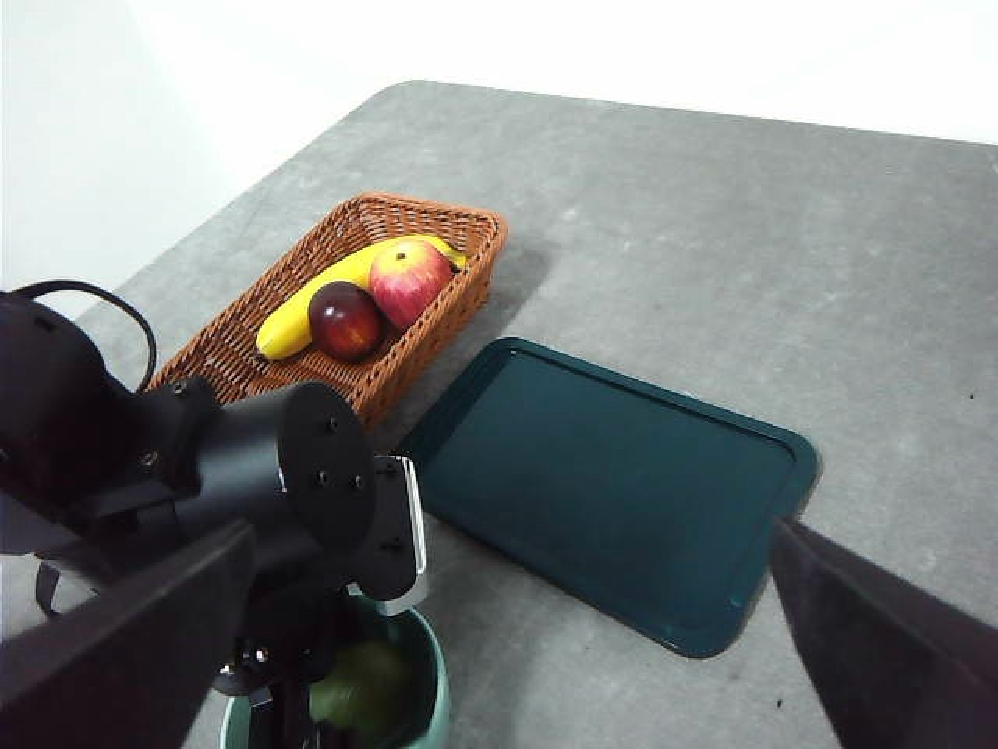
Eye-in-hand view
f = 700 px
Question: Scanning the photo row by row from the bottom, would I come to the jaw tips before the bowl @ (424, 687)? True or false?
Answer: false

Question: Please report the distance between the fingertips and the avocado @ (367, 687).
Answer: 27.6cm

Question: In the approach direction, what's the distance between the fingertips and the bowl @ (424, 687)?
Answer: 18.3cm

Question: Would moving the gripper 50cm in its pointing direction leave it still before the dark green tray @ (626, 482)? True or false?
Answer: false

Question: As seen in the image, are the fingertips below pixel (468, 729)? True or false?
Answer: false

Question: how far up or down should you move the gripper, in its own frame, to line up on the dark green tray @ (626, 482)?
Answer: down 16.9cm

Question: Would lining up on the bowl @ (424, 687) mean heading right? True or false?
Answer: false

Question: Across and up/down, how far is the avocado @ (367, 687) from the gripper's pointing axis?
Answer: left 7.3cm / down 20.4cm

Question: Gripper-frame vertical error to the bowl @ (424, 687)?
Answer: down 21.7cm

